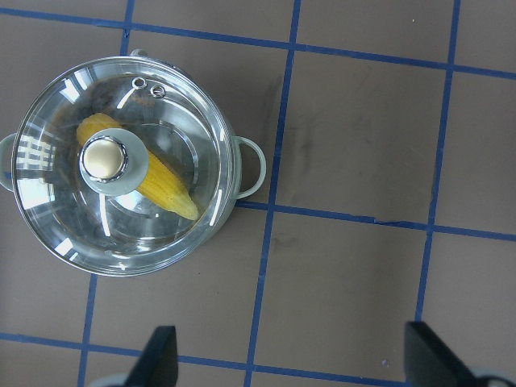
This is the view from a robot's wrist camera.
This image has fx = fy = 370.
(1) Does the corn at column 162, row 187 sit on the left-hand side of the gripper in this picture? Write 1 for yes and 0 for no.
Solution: 1
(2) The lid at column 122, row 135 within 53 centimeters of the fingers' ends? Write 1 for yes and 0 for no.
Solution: 1
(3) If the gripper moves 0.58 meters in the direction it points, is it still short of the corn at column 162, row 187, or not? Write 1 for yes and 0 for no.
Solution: 0
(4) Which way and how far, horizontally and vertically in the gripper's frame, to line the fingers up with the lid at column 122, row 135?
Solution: 14.9 centimeters left, then 9.7 centimeters up
